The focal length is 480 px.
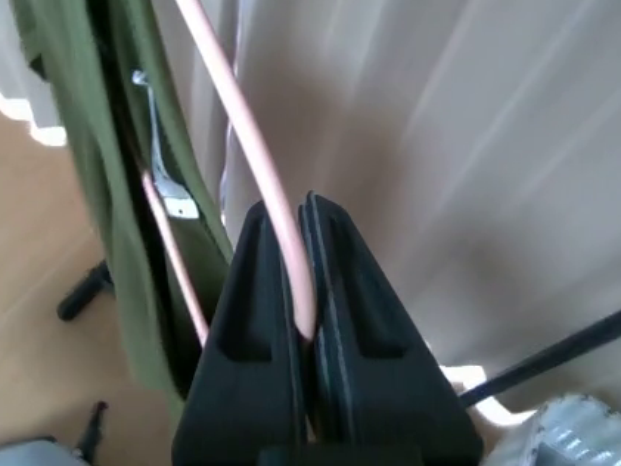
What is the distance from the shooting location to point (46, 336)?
0.981 m

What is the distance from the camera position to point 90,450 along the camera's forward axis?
2.757 ft

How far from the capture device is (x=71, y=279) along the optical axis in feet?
3.433

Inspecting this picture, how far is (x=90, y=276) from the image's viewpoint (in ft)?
3.350

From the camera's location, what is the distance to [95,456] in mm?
895

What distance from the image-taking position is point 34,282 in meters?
1.031

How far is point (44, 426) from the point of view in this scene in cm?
90.3

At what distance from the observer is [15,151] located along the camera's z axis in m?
1.164

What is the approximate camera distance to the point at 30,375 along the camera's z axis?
0.939 meters
